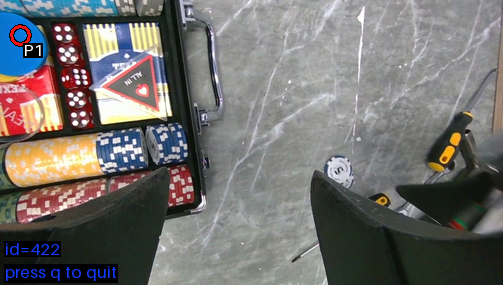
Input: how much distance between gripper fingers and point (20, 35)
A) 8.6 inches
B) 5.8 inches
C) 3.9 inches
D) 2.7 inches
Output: A) 8.6 inches
